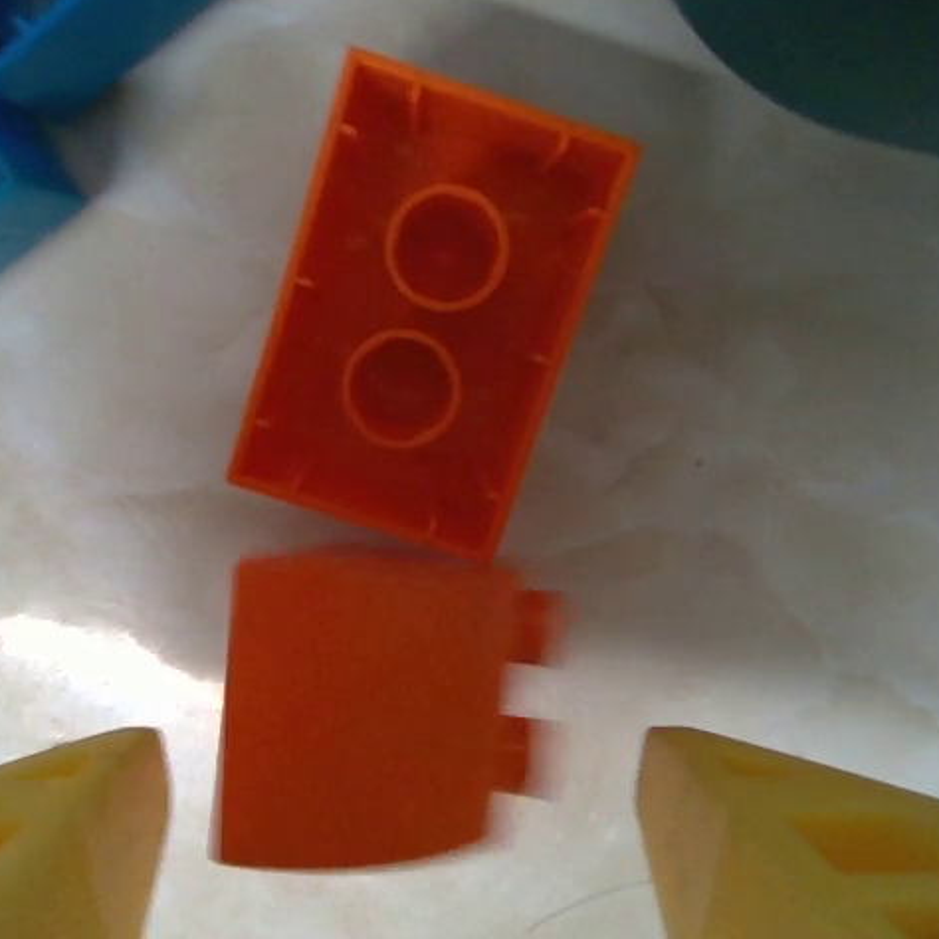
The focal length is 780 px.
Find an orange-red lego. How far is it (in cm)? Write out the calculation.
Pixel: (462, 210)
Endpoints: (356, 519), (496, 98)
Size in pixels = √((496 − 356)² + (519 − 98)²) = 444 px
Real size ≈ 4.8 cm
Distance from the camera = focal length × real size ÷ size in pixels = 780 × 4.8 ÷ 444 = 8.4 cm
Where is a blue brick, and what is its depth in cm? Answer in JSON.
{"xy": [44, 48], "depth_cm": 8.1}
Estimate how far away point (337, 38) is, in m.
0.099
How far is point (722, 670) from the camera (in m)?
0.115
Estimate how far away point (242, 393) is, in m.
0.108
